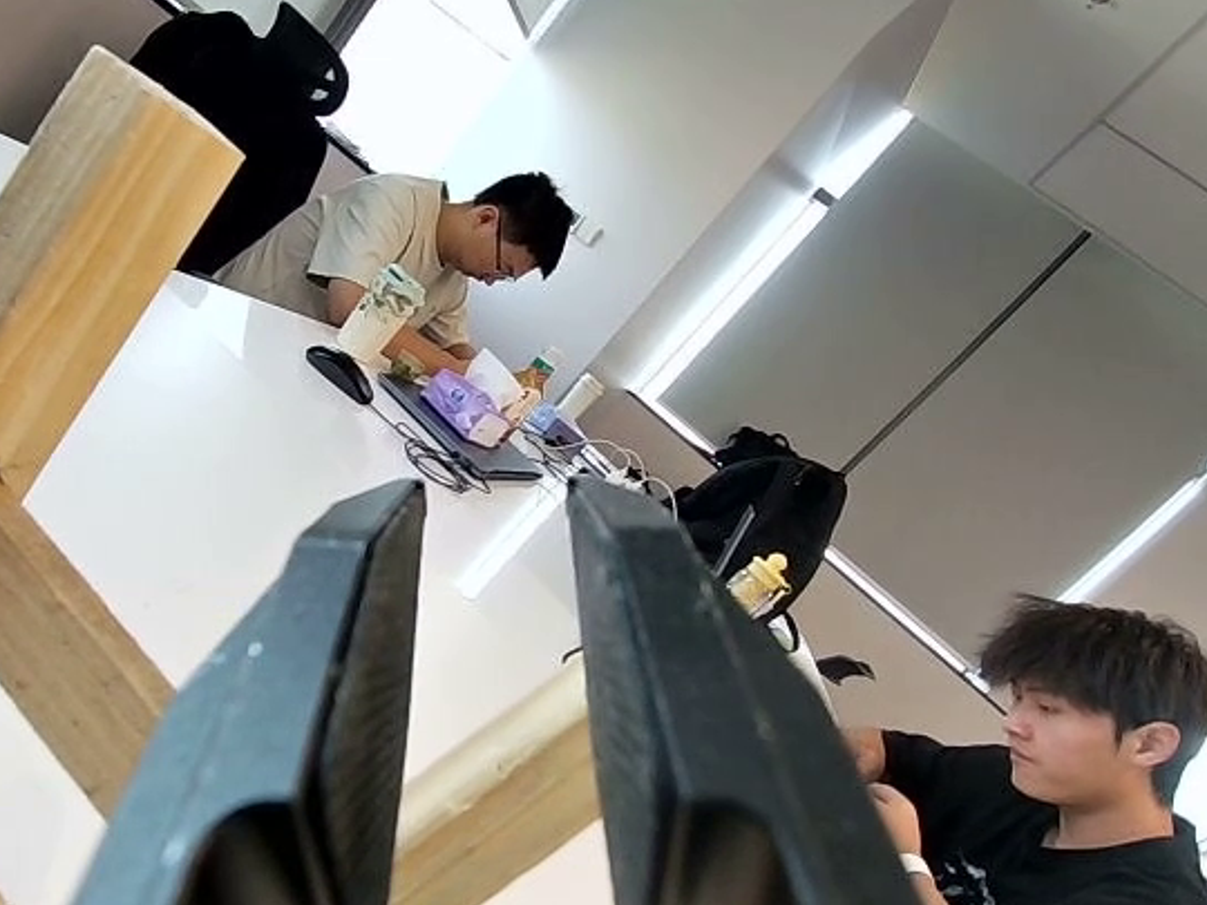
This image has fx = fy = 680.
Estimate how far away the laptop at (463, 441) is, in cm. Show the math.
Physical size ~ 27.8 cm
Endpoints: (385, 390), (526, 482)
Apparent size = sqrt((526 - 385)**2 + (482 - 390)**2) = 168 px
Depth = focal length * physical size / apparent size = 680 * 27.8 / 168 = 112.5 cm
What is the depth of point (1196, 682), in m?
0.777
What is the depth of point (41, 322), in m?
0.140
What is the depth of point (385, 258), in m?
1.204
